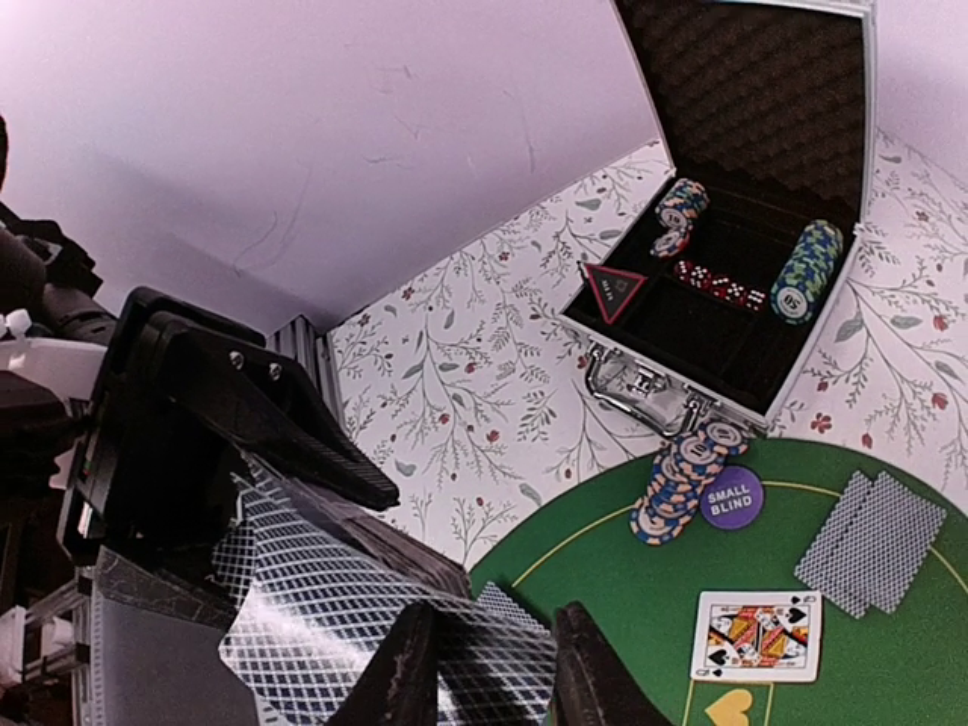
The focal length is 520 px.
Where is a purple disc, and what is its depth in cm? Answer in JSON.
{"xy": [731, 505], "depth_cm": 32.3}
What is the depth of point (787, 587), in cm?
27.9
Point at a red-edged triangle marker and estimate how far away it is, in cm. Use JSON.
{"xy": [613, 286], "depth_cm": 44.3}
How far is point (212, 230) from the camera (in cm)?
54.8
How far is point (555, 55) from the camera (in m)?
0.52
